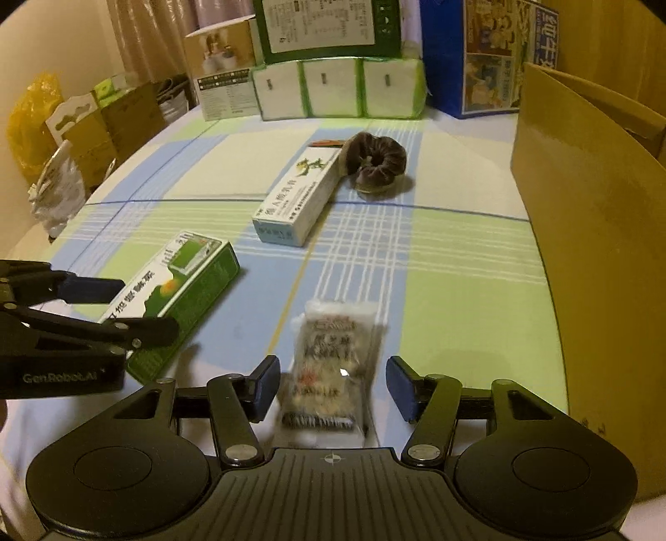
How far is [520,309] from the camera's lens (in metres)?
0.185

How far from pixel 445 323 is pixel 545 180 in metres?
0.146

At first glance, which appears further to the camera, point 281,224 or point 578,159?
point 281,224

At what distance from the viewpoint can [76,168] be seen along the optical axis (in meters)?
0.788

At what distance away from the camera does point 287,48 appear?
0.347m

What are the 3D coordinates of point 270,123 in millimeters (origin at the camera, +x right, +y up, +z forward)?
(-97, 261, 438)

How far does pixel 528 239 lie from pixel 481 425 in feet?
0.570

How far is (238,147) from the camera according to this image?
392mm

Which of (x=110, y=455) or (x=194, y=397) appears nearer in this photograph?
(x=110, y=455)

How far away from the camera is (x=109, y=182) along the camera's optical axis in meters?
0.407

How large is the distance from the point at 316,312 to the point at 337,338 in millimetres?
18

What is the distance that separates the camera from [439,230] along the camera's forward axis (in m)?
0.242

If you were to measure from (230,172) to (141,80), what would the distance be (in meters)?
1.762

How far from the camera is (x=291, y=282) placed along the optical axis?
22.2 centimetres

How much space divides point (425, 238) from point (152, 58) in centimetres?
192.5

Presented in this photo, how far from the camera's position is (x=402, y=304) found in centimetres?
20.0

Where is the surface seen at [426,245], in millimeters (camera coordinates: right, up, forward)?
(73, 33, 232)

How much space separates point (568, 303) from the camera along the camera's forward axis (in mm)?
155

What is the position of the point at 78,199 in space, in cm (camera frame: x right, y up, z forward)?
(-92.9, 32.6, 83.1)

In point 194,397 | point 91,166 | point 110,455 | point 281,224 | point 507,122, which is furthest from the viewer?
point 91,166

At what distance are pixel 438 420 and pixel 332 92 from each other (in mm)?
449

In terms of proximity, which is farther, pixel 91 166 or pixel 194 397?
pixel 91 166

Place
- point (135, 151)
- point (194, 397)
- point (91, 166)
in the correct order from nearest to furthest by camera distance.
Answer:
point (194, 397), point (91, 166), point (135, 151)
